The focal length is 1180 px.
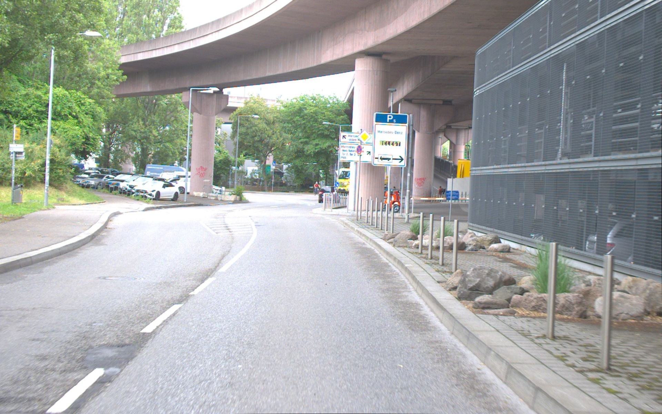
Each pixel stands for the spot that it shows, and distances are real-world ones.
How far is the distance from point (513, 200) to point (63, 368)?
77.9 feet

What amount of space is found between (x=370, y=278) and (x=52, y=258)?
6487mm

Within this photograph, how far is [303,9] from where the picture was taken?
68.8 m

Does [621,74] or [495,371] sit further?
[621,74]

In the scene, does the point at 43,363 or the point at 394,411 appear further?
the point at 43,363

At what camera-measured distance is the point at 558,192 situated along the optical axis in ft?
87.4

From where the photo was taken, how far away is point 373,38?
65.8m

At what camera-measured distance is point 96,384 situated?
9.05 meters

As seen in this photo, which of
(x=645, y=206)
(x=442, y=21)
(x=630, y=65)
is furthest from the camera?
(x=442, y=21)

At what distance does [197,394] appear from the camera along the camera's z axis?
8831 mm

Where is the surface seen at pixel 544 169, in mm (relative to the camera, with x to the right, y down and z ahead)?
(5178, -800, 28381)

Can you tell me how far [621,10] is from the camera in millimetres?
21733

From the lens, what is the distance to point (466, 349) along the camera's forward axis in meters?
11.6

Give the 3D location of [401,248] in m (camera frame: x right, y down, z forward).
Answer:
(1.68, 1.07, 27.55)

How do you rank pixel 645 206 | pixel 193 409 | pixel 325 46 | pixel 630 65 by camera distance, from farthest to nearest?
pixel 325 46
pixel 630 65
pixel 645 206
pixel 193 409

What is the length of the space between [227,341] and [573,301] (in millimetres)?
4101

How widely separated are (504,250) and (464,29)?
27.9 m

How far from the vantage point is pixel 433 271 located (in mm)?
20025

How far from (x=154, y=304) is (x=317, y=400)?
22.9ft

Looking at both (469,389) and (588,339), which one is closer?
(469,389)

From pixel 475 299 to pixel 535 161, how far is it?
595 inches

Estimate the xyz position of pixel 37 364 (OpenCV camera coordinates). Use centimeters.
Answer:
(-249, 138, 1012)

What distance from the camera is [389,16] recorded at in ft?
204
